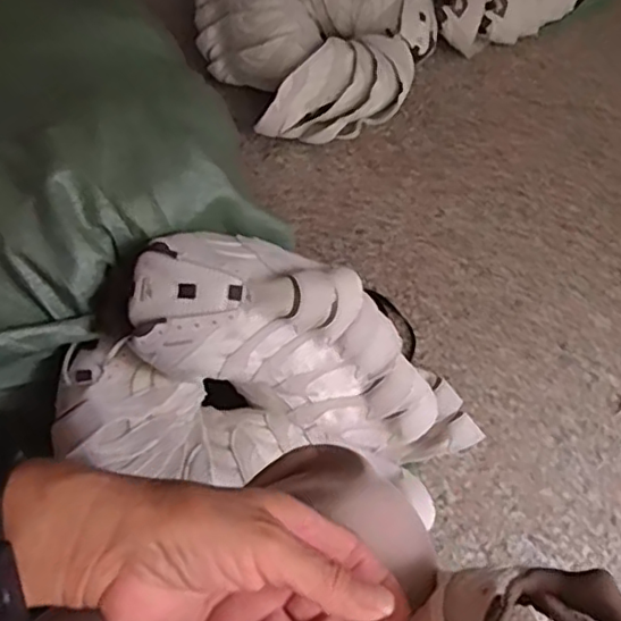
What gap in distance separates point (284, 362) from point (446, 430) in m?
0.21

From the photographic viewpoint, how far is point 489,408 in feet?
2.83

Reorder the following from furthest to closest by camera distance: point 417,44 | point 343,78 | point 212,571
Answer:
1. point 417,44
2. point 343,78
3. point 212,571

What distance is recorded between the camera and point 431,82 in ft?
3.92

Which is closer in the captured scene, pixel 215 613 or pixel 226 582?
pixel 226 582

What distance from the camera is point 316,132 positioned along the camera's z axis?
1.07m

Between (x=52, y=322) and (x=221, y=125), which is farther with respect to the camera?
(x=221, y=125)

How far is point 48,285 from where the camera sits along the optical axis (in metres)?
0.68

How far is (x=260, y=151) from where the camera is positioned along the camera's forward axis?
110.1 cm

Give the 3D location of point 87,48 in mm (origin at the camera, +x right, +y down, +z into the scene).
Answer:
(-246, -290, 760)

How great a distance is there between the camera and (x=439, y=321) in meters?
0.93

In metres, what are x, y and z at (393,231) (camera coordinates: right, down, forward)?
(0.124, -0.119, 1.015)

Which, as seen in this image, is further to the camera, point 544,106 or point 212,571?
point 544,106

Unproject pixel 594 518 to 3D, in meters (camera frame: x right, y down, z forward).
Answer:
(0.329, 0.241, 0.789)

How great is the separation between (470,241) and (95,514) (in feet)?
2.68

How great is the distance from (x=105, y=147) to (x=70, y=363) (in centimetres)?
22.9

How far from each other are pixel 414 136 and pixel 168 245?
579mm

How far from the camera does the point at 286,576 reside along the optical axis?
11.28 inches

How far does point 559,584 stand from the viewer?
1.122ft

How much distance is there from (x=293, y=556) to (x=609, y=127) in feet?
3.52

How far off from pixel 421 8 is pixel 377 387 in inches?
28.05

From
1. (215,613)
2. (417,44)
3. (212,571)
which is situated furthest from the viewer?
(417,44)

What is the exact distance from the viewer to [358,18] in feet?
3.78
